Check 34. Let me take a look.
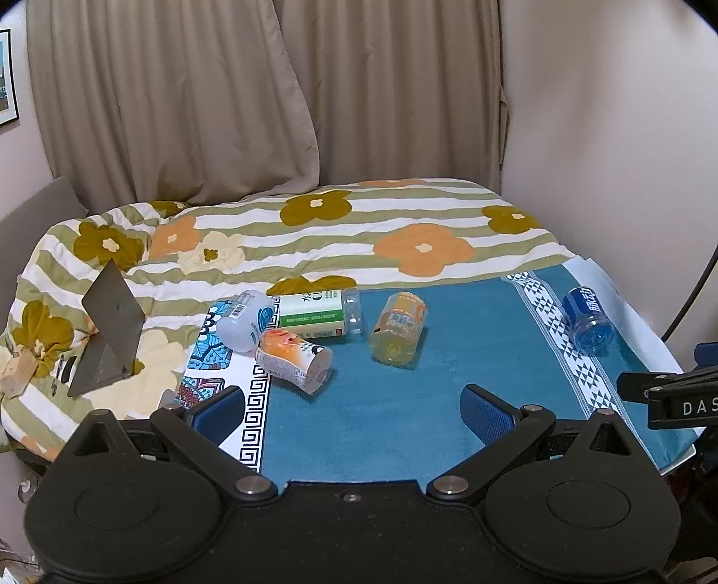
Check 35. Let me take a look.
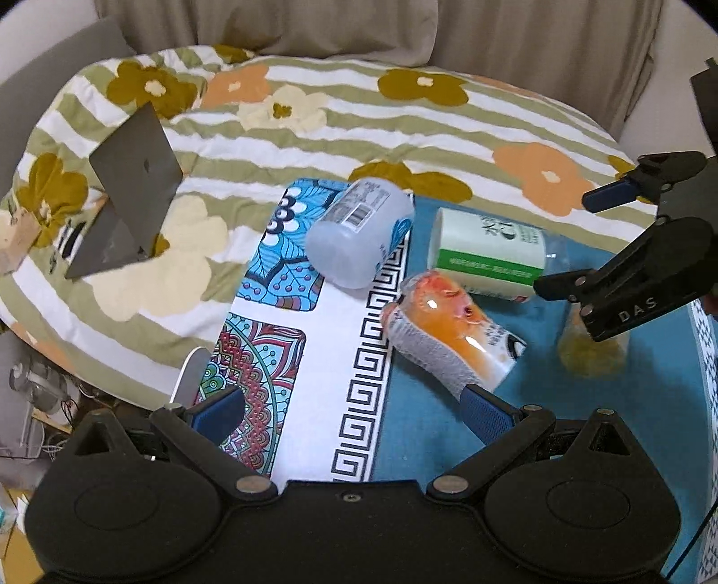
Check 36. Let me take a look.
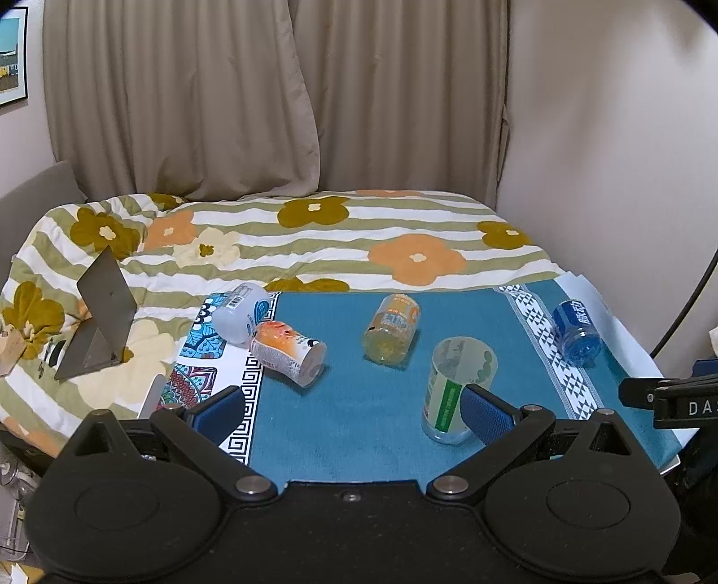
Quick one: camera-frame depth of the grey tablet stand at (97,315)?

about 57.7 centimetres

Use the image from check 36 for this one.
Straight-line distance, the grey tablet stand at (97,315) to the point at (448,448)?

about 72.3 centimetres

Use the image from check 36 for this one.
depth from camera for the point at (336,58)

about 112.1 centimetres

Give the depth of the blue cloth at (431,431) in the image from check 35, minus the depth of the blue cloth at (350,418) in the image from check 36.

-15.6 centimetres

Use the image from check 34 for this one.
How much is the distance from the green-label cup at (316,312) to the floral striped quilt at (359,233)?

about 67.3 centimetres

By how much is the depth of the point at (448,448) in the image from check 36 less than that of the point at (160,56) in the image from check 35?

44.8 centimetres

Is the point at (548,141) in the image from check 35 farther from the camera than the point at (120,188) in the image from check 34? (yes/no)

no

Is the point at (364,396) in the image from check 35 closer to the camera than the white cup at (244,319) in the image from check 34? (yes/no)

yes

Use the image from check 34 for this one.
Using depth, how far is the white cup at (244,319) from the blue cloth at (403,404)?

about 23.2 centimetres

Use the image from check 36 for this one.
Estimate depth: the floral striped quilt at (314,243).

about 105.6 centimetres

